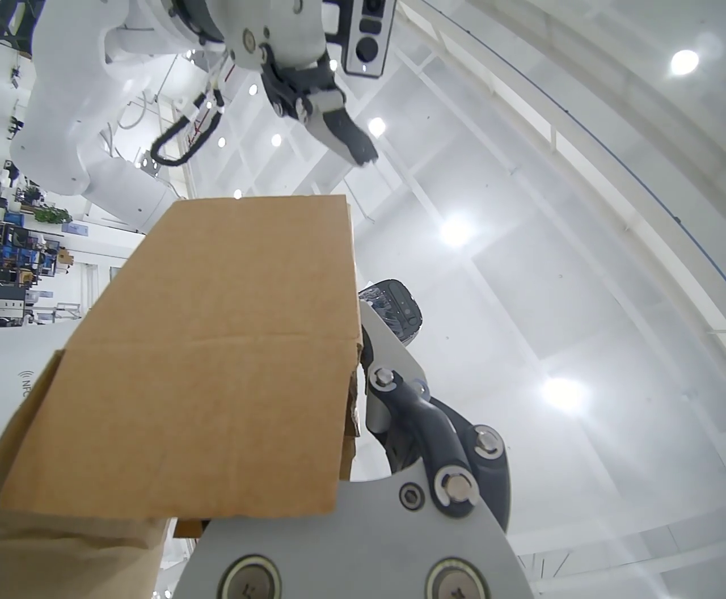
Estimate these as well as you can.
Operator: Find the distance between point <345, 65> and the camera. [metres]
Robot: Point <345, 65> lies at roughly 0.22 metres from the camera.
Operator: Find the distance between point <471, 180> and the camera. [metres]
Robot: Point <471, 180> lies at roughly 6.32 metres from the camera.
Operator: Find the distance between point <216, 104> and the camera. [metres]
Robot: Point <216, 104> lies at roughly 0.23 metres from the camera.
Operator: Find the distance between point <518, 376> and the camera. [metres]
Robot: Point <518, 376> lies at roughly 5.81 metres from the camera.
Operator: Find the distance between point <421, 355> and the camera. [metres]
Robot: Point <421, 355> lies at roughly 7.02 metres from the camera.
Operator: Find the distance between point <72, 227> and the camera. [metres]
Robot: Point <72, 227> lies at roughly 6.74 metres from the camera.
